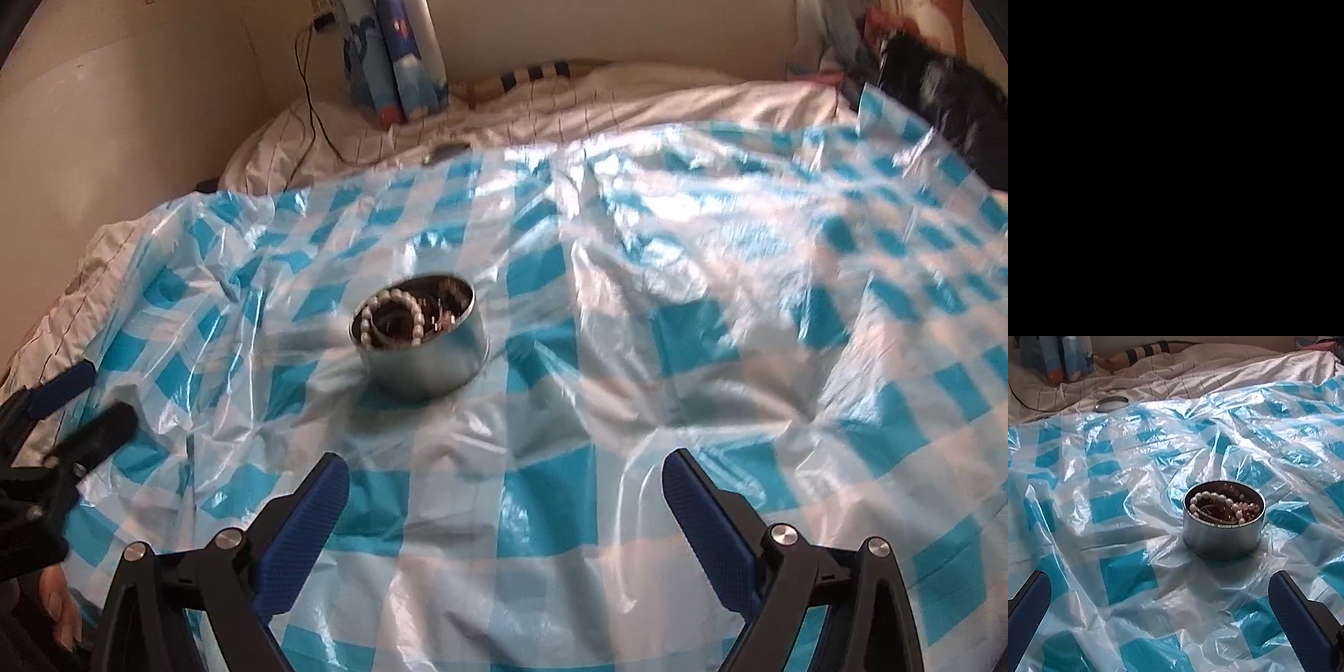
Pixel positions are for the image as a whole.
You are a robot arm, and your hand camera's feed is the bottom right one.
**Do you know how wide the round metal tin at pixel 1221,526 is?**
That'd be about 89 mm.

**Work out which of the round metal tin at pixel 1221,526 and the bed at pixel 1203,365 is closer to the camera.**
The round metal tin is nearer the lens.

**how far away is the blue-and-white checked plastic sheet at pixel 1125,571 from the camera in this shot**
The camera is 287 mm from the blue-and-white checked plastic sheet at pixel 1125,571.

